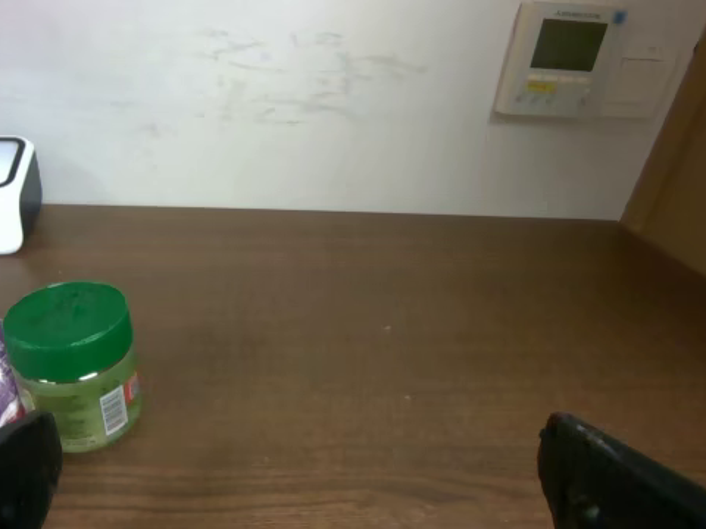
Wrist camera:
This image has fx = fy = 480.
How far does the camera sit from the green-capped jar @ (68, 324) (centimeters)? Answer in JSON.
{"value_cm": 26.1}
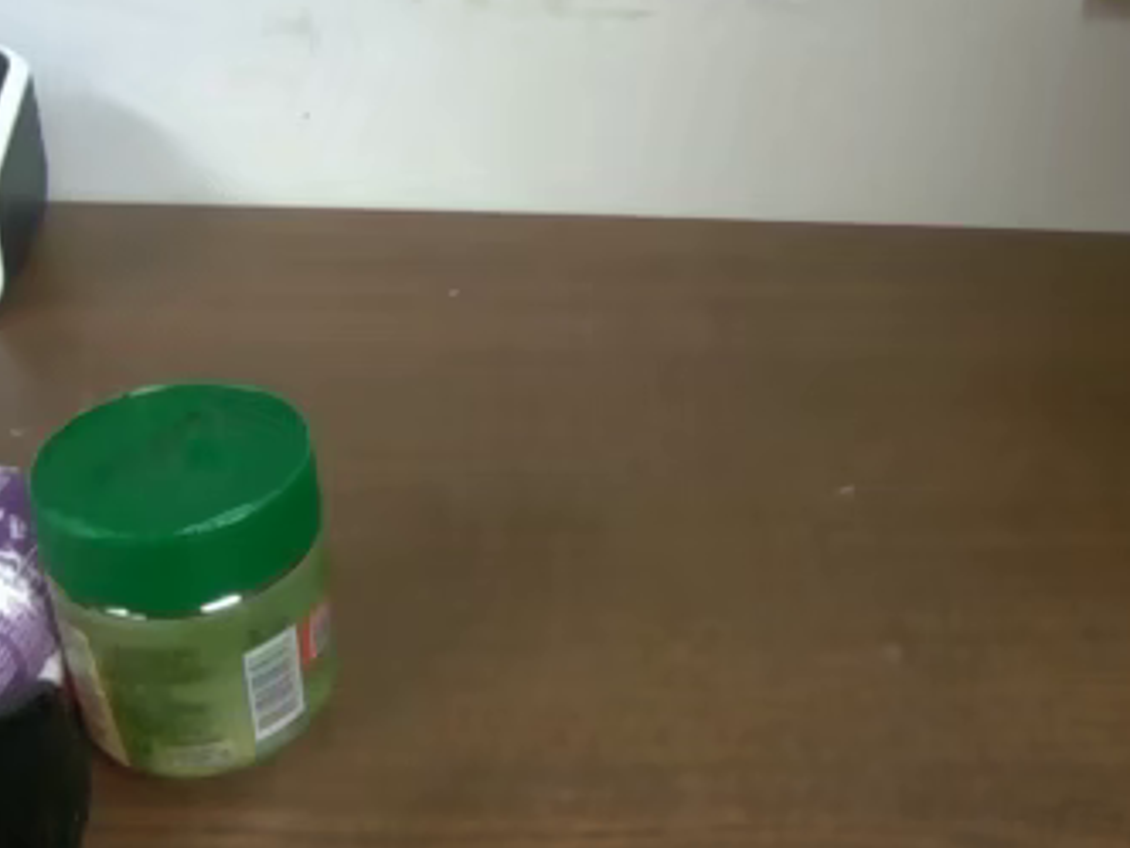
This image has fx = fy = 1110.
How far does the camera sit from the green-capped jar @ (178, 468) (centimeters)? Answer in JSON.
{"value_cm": 26.7}
